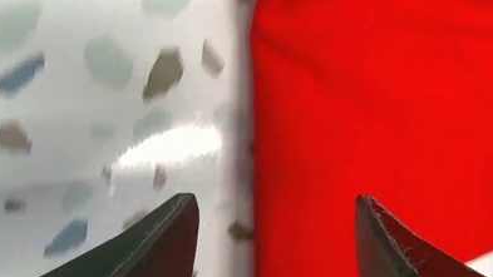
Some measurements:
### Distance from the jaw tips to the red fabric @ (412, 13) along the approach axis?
116 millimetres from the fingertips.

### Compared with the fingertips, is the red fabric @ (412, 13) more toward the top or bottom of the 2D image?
The red fabric @ (412, 13) is nearer the top of the 2D image than the fingertips.

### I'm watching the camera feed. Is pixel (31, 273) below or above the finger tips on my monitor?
In the image, pixel (31, 273) is below the finger tips.

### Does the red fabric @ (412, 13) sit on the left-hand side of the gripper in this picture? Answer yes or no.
No.

